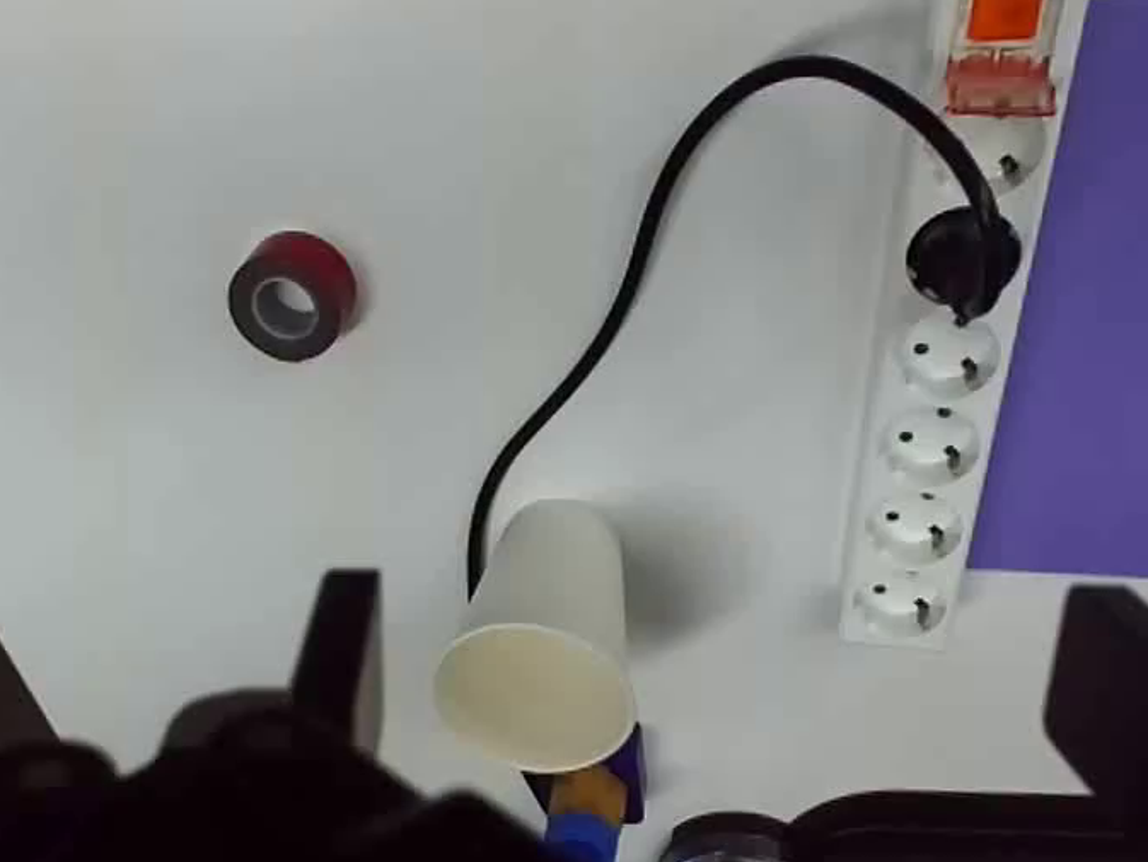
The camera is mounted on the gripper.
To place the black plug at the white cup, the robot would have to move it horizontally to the left in the image.
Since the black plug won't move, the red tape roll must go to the right in the image to meet it.
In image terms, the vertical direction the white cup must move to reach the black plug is up.
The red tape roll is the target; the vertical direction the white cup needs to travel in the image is up.
